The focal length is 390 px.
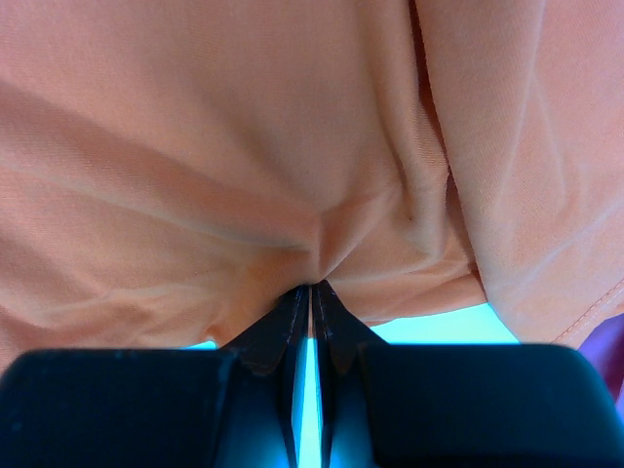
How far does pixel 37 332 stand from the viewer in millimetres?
125

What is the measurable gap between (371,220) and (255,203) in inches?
1.64

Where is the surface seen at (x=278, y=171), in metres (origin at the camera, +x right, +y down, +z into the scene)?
(-0.009, -0.018, 0.115)

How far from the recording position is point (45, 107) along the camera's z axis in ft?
0.290

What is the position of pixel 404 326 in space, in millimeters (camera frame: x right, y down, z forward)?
(44, 43, 175)

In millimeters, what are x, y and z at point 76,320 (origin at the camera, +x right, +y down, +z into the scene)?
(-76, 29, 125)

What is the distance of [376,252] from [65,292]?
10.4cm

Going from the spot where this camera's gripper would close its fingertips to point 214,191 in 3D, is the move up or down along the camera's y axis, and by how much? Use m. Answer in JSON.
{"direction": "up", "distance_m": 0.033}

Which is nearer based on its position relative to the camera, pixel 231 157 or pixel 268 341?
pixel 268 341

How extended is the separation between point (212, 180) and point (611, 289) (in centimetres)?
19.3

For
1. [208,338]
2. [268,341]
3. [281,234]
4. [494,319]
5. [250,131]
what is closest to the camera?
[268,341]

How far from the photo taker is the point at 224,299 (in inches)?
5.49

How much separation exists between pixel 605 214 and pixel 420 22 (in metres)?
0.120

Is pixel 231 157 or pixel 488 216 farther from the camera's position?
pixel 488 216

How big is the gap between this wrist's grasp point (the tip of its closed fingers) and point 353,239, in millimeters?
28

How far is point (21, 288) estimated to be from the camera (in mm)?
111

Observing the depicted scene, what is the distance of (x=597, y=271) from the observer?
17.3 centimetres

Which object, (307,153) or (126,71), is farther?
(307,153)

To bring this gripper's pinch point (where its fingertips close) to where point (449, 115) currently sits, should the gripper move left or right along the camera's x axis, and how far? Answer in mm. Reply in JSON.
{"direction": "right", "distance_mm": 40}

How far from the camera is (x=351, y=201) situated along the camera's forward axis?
0.419 ft

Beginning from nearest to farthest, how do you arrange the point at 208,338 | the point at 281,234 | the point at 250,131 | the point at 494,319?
the point at 250,131, the point at 281,234, the point at 208,338, the point at 494,319

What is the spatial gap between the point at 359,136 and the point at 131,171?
64 millimetres

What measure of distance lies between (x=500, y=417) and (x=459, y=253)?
0.446 feet

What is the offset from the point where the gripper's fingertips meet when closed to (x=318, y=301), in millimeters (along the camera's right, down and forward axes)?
(3, 1, -29)

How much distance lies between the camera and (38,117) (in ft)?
0.290

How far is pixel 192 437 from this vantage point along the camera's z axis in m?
0.033

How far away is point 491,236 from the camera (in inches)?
5.62
